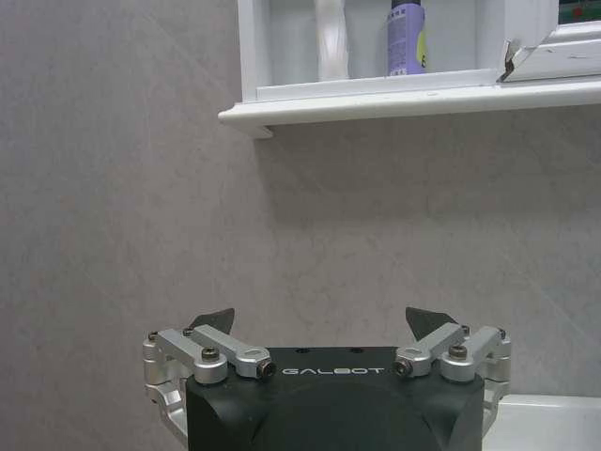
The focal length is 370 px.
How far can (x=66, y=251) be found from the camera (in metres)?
0.599

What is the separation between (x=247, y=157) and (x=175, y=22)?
22.7cm

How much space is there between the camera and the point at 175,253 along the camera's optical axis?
0.566m

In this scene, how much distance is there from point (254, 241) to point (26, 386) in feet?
1.619

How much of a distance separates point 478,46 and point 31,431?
93.0cm

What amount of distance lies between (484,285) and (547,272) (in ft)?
0.264

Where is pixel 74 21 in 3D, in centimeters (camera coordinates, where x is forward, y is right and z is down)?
(56.3, -34.8, -32.1)

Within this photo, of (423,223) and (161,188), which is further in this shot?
(161,188)

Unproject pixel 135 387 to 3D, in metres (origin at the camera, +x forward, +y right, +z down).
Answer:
(0.602, -0.271, 0.258)

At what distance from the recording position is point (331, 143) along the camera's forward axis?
509 mm

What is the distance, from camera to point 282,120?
15.82 inches

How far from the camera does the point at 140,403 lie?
60.5cm

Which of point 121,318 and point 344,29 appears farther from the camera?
point 121,318

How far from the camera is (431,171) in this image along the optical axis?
491mm

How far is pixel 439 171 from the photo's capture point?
48.9 centimetres

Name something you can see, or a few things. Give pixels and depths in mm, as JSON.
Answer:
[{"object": "cabinet", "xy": [394, 99], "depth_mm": 373}]

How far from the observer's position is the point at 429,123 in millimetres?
485

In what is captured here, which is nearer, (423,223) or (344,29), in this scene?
(344,29)
